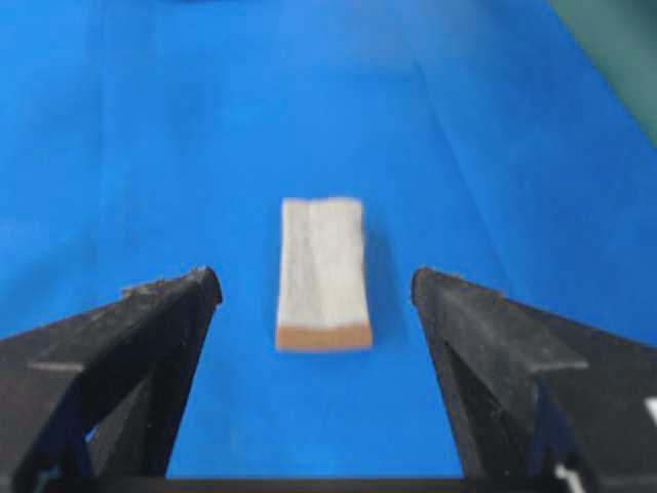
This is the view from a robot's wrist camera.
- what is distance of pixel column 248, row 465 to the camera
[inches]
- 14.4 in from the camera.
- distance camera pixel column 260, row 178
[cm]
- Looks like 52.4 cm.
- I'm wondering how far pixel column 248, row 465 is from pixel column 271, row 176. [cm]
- Around 23.9 cm.
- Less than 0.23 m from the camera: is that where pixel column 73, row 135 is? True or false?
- false
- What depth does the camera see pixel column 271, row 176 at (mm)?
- Close to 526 mm.
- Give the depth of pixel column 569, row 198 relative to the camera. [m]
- Maybe 0.505 m.
